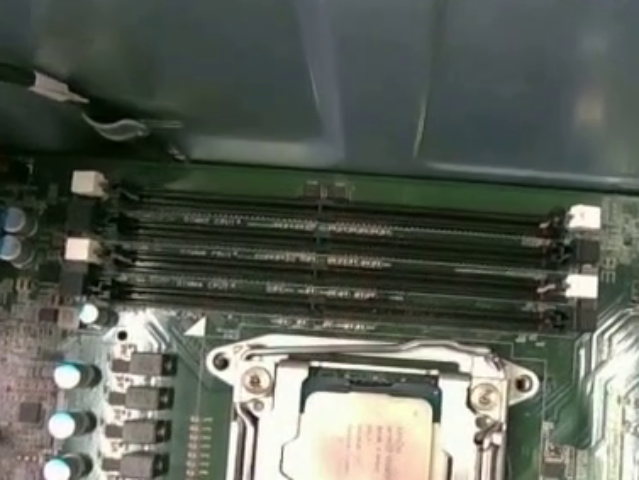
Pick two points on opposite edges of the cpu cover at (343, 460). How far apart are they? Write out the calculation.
Physical size ≈ 8.2 cm
Edge pixels: (231, 455), (504, 469)
Size in the image = √((504 - 231)² + (469 - 455)²) = 273 px
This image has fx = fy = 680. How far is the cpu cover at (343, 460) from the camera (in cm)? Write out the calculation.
Depth = focal length × physical size / size in the image = 680 × 8.2 / 273 = 20.4 cm
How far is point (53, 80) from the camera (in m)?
0.170
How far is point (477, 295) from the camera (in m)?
0.209
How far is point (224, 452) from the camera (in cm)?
20.7
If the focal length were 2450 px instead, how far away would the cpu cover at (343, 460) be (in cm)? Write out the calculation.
Depth = focal length × physical size / size in the image = 2450 × 8.2 / 273 = 73.6 cm
